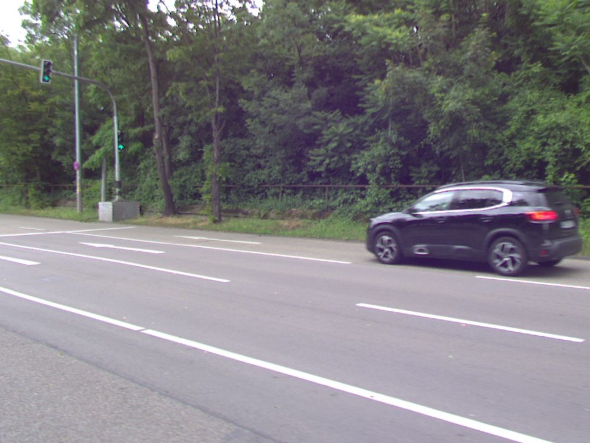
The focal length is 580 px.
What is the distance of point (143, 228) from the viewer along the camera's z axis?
24943 millimetres

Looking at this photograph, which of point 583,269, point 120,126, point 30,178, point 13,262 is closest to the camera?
point 583,269

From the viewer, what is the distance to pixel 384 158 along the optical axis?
18550 millimetres

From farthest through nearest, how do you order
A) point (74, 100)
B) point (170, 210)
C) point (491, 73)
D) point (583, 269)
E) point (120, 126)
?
point (74, 100) > point (120, 126) > point (170, 210) > point (491, 73) > point (583, 269)

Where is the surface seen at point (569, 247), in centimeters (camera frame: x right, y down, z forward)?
(450, 41, 923)

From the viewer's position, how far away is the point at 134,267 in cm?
1188

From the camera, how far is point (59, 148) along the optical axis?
36.6 metres

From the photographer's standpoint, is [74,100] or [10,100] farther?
[10,100]

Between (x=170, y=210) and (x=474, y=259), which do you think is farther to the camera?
(x=170, y=210)

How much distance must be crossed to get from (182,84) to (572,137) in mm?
15747

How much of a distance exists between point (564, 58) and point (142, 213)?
828 inches

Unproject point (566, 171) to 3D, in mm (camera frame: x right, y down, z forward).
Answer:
(6988, -1251, 14428)

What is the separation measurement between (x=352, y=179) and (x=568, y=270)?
11691 mm

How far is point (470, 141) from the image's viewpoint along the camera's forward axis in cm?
1554

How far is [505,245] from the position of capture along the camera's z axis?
9.96 metres

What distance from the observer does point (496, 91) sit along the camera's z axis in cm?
1532

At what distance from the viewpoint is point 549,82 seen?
15683 millimetres

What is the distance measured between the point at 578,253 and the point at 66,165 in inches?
1268

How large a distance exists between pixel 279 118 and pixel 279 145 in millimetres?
2222

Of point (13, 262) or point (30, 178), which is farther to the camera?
point (30, 178)

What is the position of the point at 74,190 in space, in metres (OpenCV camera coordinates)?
(-13.59, -1.93, 37.17)

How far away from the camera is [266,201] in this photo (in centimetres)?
2330

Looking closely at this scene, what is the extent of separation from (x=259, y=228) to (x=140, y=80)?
10696mm
